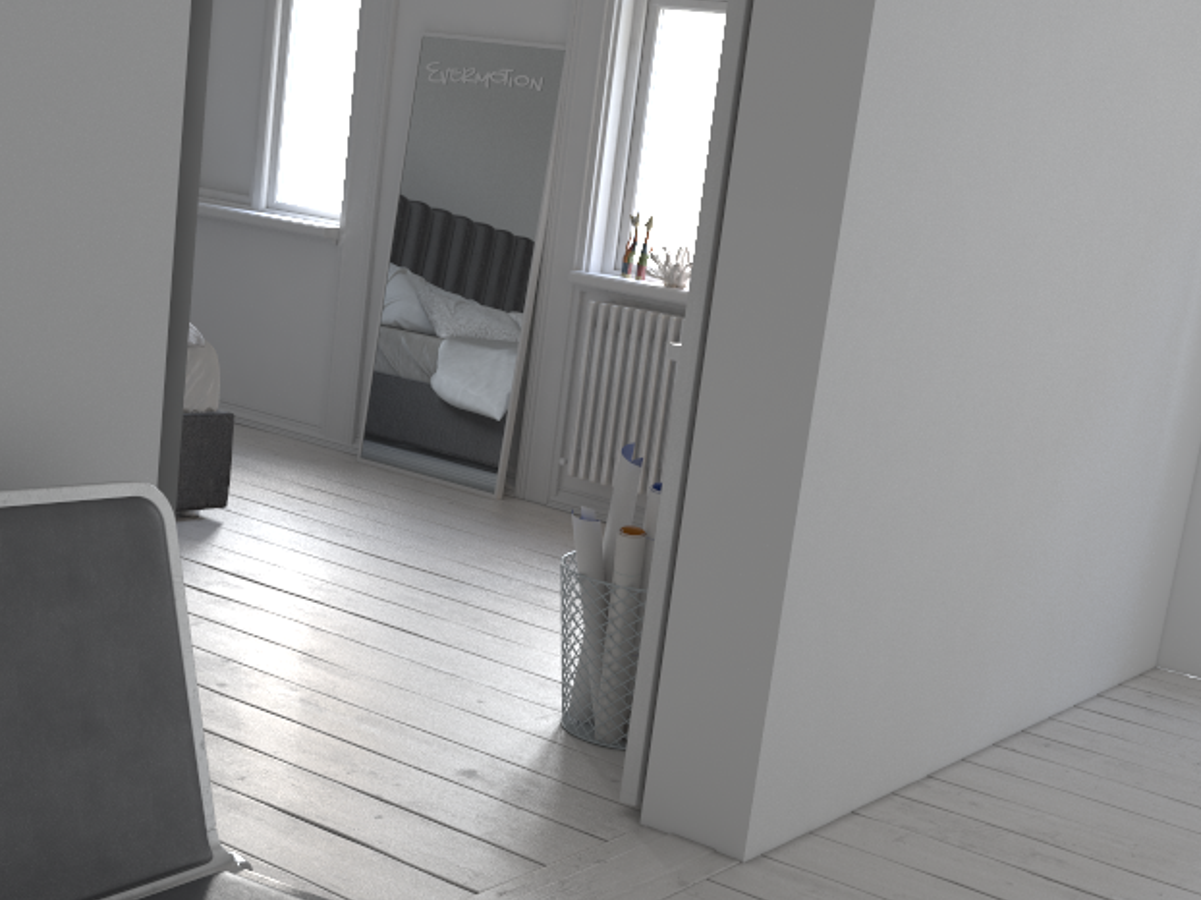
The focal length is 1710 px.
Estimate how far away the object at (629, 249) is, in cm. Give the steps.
Edges: (636, 214), (624, 277)
True size ≈ 21.5 cm
Size in pixels = √((636 − 624)² + (277 − 214)²) = 64 px
Distance = focal length × true size / size in pixels = 1710 × 21.5 / 64 = 574.5 cm
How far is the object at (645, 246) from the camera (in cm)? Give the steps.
Edges: (646, 218), (641, 281)
True size ≈ 20.9 cm
Size in pixels = √((646 − 641)² + (281 − 218)²) = 63 px
Distance = focal length × true size / size in pixels = 1710 × 20.9 / 63 = 567.3 cm
